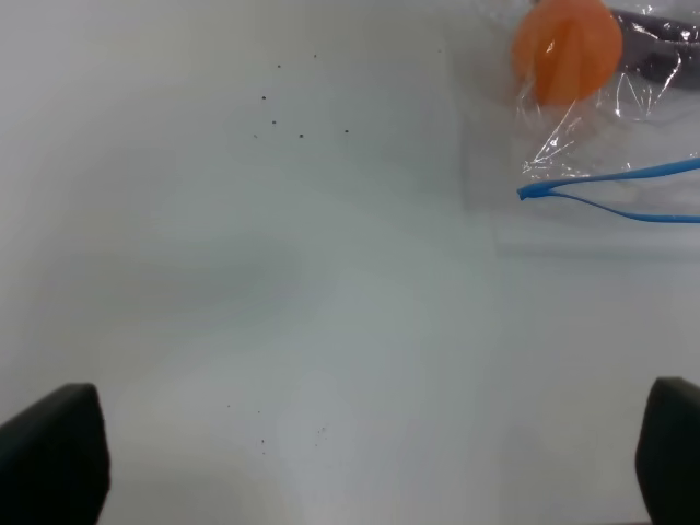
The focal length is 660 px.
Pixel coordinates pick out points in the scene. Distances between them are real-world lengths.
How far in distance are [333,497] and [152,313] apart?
0.141m

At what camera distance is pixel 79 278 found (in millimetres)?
375

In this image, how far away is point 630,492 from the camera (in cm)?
36.3

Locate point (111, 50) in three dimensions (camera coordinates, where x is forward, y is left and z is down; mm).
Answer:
(406, 144, -126)

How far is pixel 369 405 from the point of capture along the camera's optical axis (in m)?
0.367

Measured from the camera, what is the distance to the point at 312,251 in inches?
15.12

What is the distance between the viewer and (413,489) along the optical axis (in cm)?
35.9

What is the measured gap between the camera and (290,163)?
1.295ft

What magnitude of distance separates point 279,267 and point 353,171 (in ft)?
0.239

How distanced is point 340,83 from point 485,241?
13.0 centimetres

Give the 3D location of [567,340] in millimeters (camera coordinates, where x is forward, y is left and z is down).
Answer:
(380, -124, 47)

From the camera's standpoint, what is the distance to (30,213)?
38.1cm

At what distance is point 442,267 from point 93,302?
0.648 feet

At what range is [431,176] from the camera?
0.397 metres

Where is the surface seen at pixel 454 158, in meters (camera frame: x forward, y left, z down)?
(0.401, -0.063, -0.061)

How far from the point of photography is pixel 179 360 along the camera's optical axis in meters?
0.368

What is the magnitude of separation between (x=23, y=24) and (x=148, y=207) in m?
0.140

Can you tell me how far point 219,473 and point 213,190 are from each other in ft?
0.517
